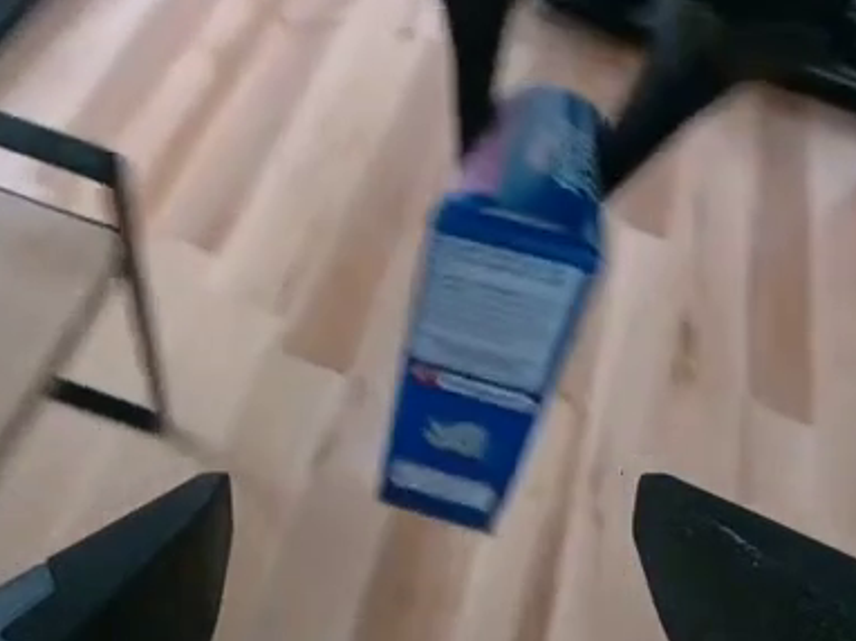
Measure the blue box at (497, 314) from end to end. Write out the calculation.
Physical span ≈ 14.1 cm
Opposite edges: (446, 521), (554, 88)
Span in pixels = √((554 - 446)² + (521 - 88)²) = 446 px
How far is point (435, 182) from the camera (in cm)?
46.1
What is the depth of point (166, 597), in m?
0.081
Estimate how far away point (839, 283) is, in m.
0.480
